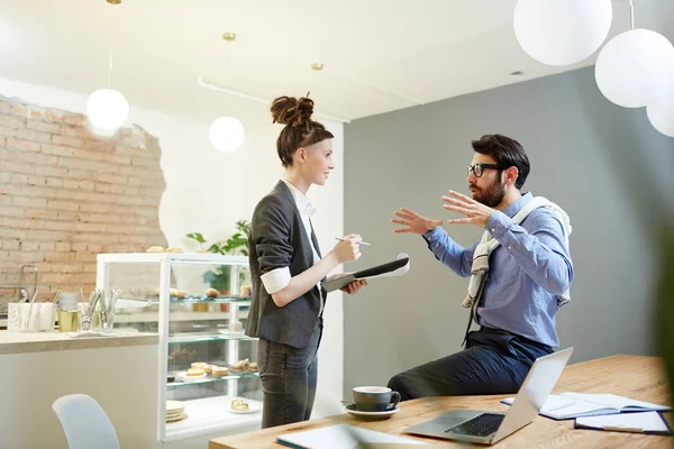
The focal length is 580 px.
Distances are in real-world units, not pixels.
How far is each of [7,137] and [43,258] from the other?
945mm

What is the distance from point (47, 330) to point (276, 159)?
121 inches

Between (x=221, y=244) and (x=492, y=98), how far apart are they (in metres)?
2.77

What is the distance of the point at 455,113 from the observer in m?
4.68

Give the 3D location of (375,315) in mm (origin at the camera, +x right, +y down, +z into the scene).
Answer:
(341, 806, 5133)

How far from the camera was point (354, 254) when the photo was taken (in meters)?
1.92

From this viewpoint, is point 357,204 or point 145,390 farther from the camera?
point 357,204

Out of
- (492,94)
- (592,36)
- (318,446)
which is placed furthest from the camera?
(492,94)

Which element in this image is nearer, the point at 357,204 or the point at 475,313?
the point at 475,313

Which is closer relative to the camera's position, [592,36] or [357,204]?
[592,36]

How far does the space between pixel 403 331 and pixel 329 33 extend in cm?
245

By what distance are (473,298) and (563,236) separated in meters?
0.34

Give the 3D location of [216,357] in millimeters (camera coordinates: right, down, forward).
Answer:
(-709, 782, 3424)

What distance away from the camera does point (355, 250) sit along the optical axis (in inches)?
75.4

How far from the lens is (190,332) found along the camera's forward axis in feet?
10.5

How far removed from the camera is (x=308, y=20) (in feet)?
11.1

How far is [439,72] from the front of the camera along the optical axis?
13.7 feet

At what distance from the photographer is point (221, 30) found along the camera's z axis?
11.5 feet

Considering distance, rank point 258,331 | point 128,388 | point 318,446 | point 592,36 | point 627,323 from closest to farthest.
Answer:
point 318,446 → point 592,36 → point 258,331 → point 128,388 → point 627,323

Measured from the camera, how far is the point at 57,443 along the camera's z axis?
247 centimetres

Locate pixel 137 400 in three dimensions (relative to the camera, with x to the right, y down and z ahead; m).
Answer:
(-0.96, 0.84, 2.80)

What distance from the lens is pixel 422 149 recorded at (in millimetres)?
4879

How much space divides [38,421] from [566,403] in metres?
2.09
